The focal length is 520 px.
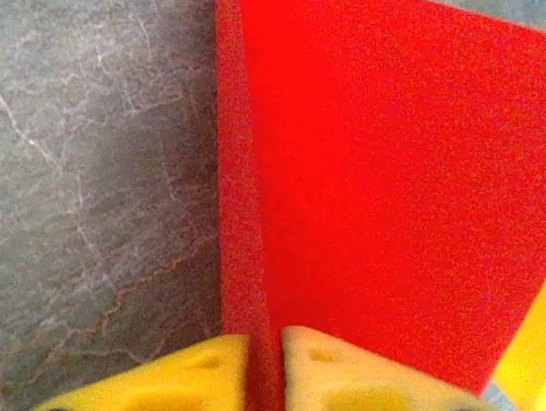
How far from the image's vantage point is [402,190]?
0.12 meters

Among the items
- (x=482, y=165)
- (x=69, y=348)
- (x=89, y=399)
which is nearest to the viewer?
(x=89, y=399)

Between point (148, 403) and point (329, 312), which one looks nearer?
point (148, 403)

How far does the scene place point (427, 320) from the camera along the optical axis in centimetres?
12.0

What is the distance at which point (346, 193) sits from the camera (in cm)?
12.0

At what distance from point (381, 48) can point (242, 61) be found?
41 mm

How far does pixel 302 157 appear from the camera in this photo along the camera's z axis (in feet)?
0.39

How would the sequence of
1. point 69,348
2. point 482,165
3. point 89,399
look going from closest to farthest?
point 89,399 → point 69,348 → point 482,165

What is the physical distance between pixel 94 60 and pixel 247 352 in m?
0.06

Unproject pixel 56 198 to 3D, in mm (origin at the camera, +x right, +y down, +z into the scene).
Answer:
(-39, -1, 92)

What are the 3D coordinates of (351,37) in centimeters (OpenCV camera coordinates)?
(1.9, -3.9, 12.0)

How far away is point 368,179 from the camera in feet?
0.40

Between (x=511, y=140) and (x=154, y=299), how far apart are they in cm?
8.7

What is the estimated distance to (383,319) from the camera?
120 millimetres

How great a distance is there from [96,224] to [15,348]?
25mm

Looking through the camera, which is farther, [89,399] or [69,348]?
[69,348]

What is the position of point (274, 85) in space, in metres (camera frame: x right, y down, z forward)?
(0.000, -0.028, 0.119)

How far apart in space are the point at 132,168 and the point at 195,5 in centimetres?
3.8

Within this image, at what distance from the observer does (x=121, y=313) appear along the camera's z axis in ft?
0.34

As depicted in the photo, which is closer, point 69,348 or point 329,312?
point 69,348

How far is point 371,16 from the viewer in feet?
0.39

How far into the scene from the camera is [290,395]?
0.07 m

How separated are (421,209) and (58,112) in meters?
0.08
